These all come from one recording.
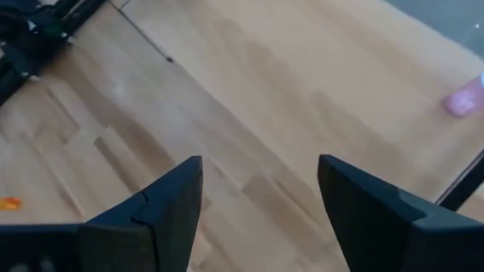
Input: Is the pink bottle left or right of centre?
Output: right
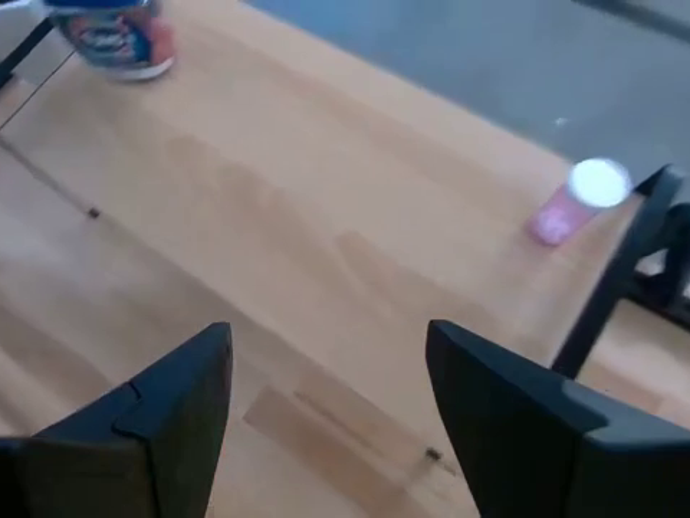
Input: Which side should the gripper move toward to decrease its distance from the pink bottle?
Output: right
